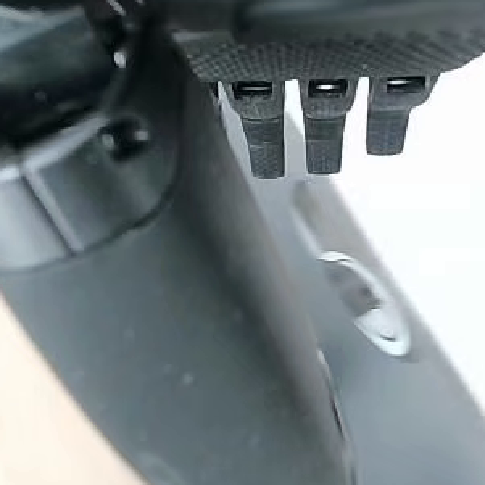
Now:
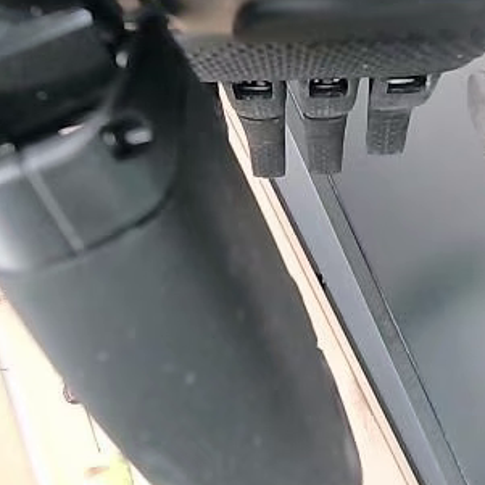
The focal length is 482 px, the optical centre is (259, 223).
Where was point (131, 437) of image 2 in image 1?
on the gripper
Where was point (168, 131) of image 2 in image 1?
on the gripper
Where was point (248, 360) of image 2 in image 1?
on the gripper
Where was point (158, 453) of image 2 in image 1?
on the gripper
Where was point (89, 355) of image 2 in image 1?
on the gripper
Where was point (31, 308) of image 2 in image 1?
on the gripper
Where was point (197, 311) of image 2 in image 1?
on the gripper
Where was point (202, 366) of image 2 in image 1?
on the gripper
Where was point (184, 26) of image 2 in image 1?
on the gripper
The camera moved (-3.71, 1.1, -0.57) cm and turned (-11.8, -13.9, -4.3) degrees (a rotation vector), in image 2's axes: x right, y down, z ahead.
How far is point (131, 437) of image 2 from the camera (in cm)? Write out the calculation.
Same point in image 1: it moves with the camera, so can't triangulate
Depth by eye ≈ 7.2 cm
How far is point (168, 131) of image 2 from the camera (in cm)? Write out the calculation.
Same point in image 1: it moves with the camera, so can't triangulate
Depth by eye ≈ 5.8 cm
